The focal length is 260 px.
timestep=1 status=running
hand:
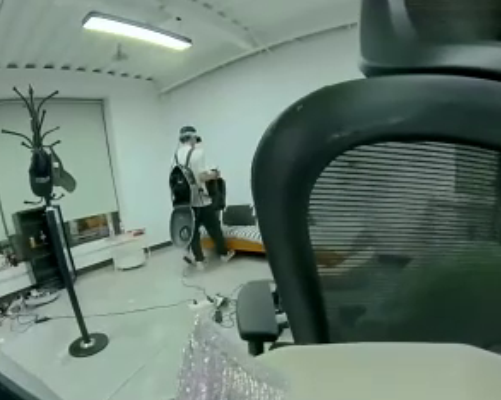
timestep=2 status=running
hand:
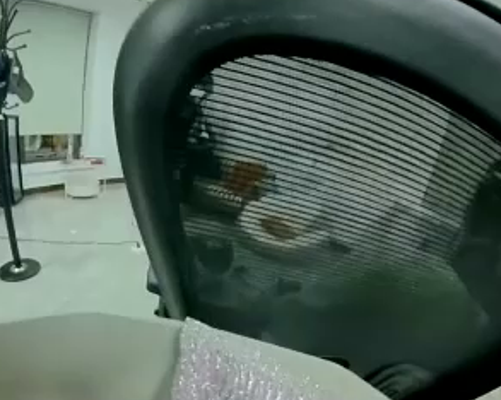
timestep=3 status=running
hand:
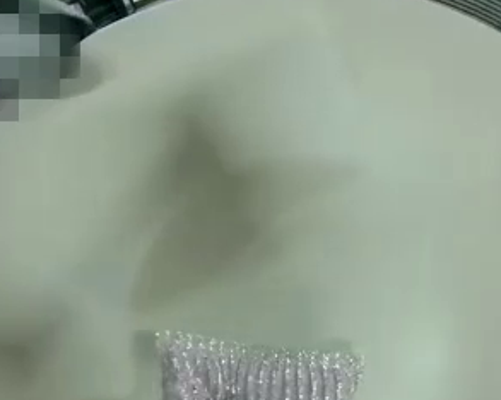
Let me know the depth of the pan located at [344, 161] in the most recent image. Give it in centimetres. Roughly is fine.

approximately 15 cm

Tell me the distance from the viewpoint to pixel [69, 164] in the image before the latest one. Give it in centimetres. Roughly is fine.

approximately 304 cm

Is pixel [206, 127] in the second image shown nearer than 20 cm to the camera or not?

yes

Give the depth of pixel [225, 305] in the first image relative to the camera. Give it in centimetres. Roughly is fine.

approximately 192 cm

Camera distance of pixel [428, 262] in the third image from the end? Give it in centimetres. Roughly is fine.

approximately 19 cm

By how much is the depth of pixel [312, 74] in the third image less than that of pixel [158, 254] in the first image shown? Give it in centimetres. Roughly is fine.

360 cm

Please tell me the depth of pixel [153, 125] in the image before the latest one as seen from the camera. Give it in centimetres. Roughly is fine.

approximately 12 cm

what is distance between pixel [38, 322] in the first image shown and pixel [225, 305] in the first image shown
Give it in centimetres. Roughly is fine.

approximately 181 cm

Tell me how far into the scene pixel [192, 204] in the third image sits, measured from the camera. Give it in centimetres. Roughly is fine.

approximately 12 cm

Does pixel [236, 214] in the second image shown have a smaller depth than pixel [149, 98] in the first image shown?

yes

